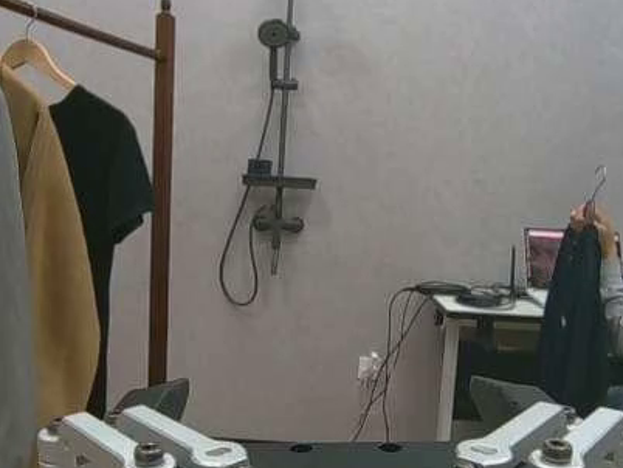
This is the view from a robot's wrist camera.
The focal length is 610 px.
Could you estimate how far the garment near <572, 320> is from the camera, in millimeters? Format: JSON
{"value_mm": 1493}
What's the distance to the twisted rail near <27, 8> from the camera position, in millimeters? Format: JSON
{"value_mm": 1083}
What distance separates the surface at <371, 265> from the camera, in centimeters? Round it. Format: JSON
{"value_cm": 235}
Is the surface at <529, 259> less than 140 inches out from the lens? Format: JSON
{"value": true}
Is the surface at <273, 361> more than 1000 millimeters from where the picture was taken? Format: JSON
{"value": true}
